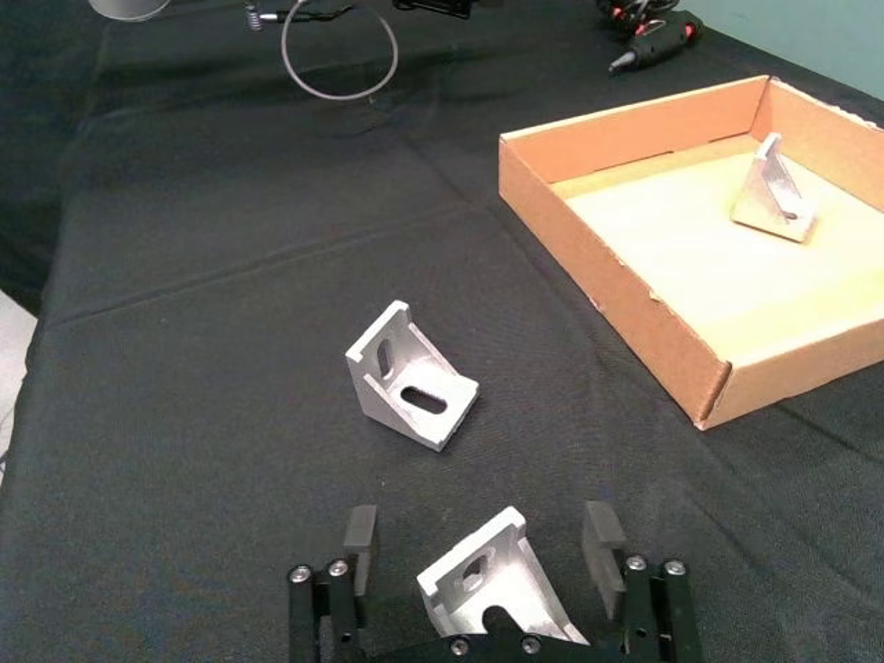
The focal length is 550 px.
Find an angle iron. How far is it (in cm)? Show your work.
Pixel: (497, 596)
Endpoints: (437, 632), (545, 576)
Span in pixels = √((545 - 437)² + (632 - 576)²) = 122 px
Actual span ≈ 3.7 cm
Distance from the camera = focal length × actual span / span in pixels = 550 × 3.7 / 122 = 16.7 cm
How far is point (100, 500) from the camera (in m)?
0.216
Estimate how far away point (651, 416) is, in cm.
23.0
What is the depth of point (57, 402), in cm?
25.1
